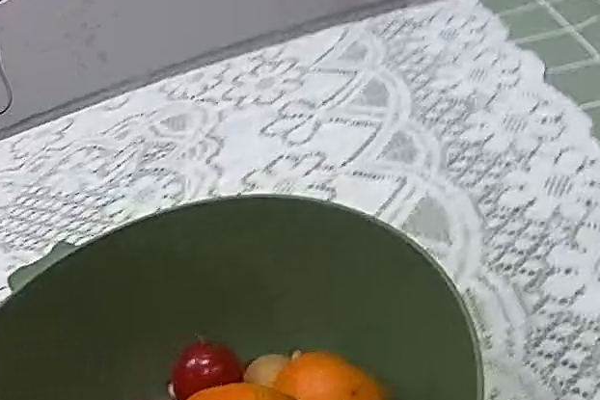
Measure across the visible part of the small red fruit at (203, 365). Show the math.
Real size ≈ 2.8 cm
Edges: (171, 377), (235, 355)
Apparent size = √((235 − 171)² + (377 − 355)²) = 68 px
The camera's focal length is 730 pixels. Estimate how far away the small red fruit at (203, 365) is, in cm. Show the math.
Depth = focal length × real size / apparent size = 730 × 2.8 / 68 = 30.1 cm
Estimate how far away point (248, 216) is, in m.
0.279
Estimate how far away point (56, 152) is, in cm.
55.6
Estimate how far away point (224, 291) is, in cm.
30.2
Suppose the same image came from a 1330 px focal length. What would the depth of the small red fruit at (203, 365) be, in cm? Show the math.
Depth = focal length × real size / apparent size = 1330 × 2.8 / 68 = 54.8 cm
